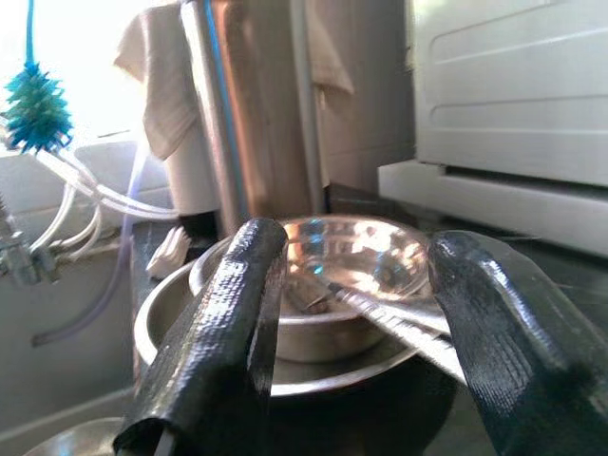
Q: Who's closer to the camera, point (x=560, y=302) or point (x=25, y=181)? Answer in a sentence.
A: Point (x=560, y=302) is nearer.
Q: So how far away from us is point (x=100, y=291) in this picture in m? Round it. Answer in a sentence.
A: It's roughly 0.50 m from the lens.
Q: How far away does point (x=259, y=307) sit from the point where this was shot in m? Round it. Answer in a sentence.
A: The camera is 0.06 m from point (x=259, y=307).
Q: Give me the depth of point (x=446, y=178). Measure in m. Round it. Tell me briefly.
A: Roughly 0.51 m from the viewpoint.
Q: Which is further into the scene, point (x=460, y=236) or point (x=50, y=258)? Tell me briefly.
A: Probably point (x=50, y=258).
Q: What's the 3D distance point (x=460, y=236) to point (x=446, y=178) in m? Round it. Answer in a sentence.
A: My estimate is 0.46 m.
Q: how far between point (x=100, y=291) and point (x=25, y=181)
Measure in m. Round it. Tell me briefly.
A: 0.17 m
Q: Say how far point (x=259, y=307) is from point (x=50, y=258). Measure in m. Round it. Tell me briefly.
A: ~0.41 m
